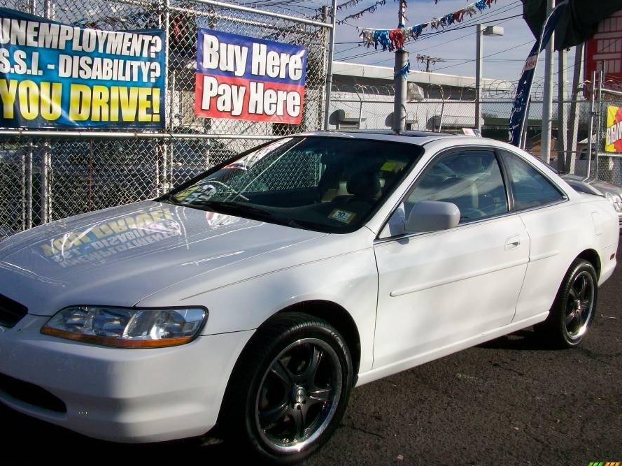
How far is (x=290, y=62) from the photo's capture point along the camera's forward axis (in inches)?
286

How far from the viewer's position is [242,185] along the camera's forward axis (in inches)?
174

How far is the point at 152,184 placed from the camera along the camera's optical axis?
656 centimetres

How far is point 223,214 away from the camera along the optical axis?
12.9ft

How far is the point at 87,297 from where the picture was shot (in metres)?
2.85

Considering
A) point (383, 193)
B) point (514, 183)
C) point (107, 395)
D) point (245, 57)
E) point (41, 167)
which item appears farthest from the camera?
point (245, 57)

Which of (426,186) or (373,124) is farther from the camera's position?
(373,124)

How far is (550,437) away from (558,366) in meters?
1.19

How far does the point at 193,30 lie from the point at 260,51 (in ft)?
2.65

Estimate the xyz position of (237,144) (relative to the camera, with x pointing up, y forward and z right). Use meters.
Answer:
(0.99, 7.57, -0.82)

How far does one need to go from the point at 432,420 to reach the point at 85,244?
83.4 inches

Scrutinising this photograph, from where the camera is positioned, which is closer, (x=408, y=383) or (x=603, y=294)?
(x=408, y=383)

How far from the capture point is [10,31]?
17.0ft

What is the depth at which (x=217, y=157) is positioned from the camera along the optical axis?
285 inches

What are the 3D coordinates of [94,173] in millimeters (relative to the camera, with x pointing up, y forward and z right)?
(551, 6256, -2010)

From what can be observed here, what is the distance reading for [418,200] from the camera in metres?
3.96

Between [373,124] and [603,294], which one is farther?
[373,124]

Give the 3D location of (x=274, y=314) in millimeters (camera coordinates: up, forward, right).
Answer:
(-372, 3089, -165)

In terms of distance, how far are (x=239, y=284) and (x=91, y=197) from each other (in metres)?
3.72

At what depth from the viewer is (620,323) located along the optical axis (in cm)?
598

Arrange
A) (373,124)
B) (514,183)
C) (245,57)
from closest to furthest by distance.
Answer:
(514,183)
(245,57)
(373,124)

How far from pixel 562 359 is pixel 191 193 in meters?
2.91

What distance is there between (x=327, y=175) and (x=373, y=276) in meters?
1.06
